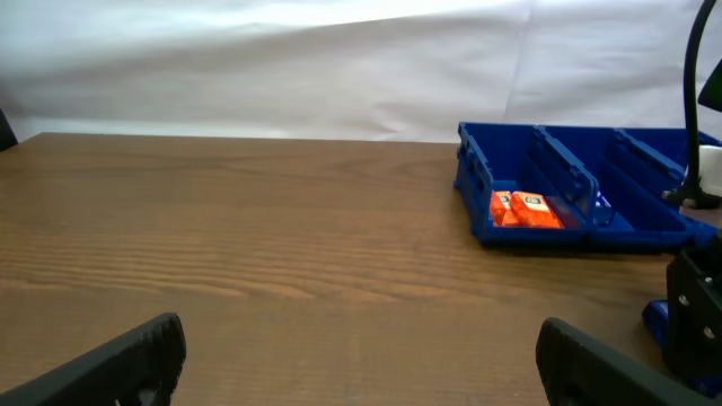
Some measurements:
Would a 56 centimeters advance of the TCP along its approach vector fall short of the tray located at (587,230)? No
I need to know whether the orange candies located at (525,209) is less than 54 centimeters from the hand's fingertips. Yes
Which direction, left or right, aligns the end effector with the tray located at (587,230)? Tell me briefly. Right, as far as I can tell.
